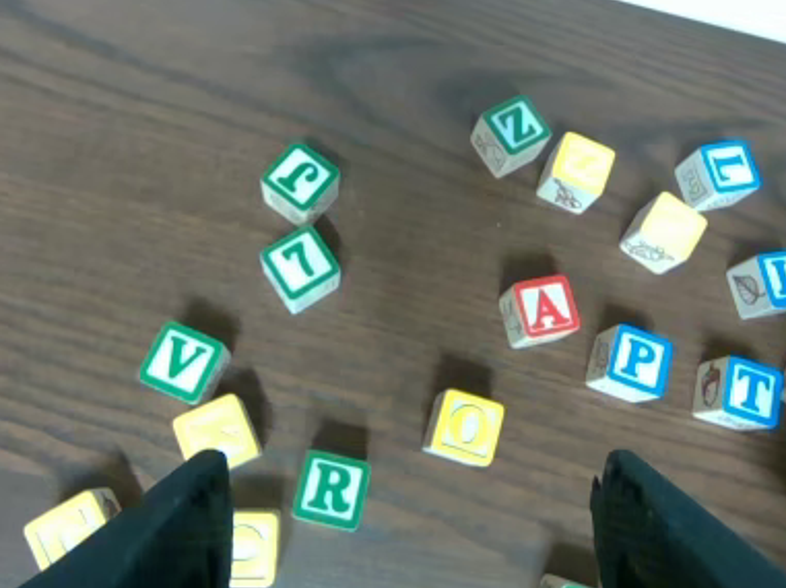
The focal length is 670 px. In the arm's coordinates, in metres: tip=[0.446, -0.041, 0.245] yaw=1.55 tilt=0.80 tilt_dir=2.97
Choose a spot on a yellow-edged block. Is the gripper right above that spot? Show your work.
Yellow-edged block: pixel (67, 523)
Spot straight below the gripper: (331, 486)
Error right in the picture ≈ -0.111 m
Error up in the picture ≈ -0.015 m
Picture right, in the arm's axes = (cos(yaw), sin(yaw)) = (cos(1.55), sin(1.55)) = (0.021, 1.000)
Picture up, in the arm's axes = (-sin(yaw), cos(yaw)) = (-1.000, 0.021)
Move = error right * picture right + error up * picture up = -0.111 * (0.021, 1.000) + (-0.015) * (-1.000, 0.021) = (0.013, -0.111) m
Target = tip + move = (0.446, -0.041) + (0.013, -0.111) = (0.459, -0.152) m
Distance to move = sqrt(0.013^2 + (-0.111)^2) = 0.112 m
Lined up (within 0.02 m)? 0.112 >= 0.02, so no
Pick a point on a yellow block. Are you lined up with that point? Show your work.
Yellow block: pixel (213, 428)
Spot straight below the gripper: (331, 486)
Error right in the picture ≈ -0.054 m
Error up in the picture ≈ 0.025 m
Picture right, in the arm's axes = (cos(yaw), sin(yaw)) = (cos(1.55), sin(1.55)) = (0.021, 1.000)
Picture up, in the arm's axes = (-sin(yaw), cos(yaw)) = (-1.000, 0.021)
Move = error right * picture right + error up * picture up = -0.054 * (0.021, 1.000) + 0.025 * (-1.000, 0.021) = (-0.026, -0.053) m
Target = tip + move = (0.446, -0.041) + (-0.026, -0.053) = (0.420, -0.094) m
Distance to move = sqrt((-0.026)^2 + (-0.053)^2) = 0.059 m
Lined up (within 0.02 m)? 0.059 >= 0.02, so no
